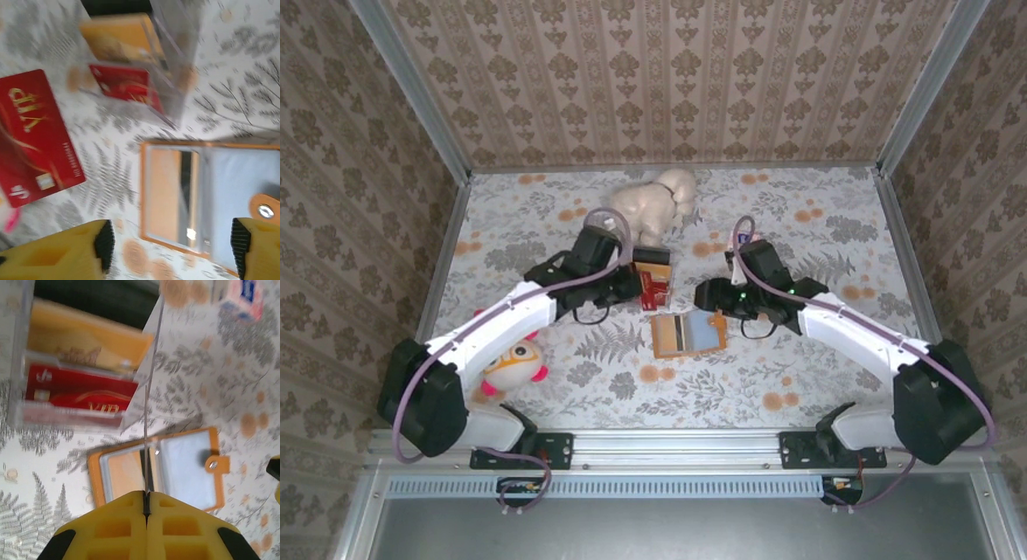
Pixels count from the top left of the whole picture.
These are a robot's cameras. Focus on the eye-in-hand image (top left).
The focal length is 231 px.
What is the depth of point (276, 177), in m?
0.15
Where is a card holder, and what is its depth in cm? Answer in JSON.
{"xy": [227, 177], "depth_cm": 18.4}
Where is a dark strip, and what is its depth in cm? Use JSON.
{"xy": [185, 171], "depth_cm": 20.7}
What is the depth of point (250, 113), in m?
0.18
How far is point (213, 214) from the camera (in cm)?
19.1
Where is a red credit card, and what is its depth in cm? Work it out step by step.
Pixel: (30, 135)
Endpoints: (1, 78), (46, 195)
Apparent size = √((46 − 1)² + (195 − 78)²) = 125 px
Actual size ≈ 8.2 cm
Distance = focal length × actual size / apparent size = 231 × 8.2 / 125 = 15.2 cm
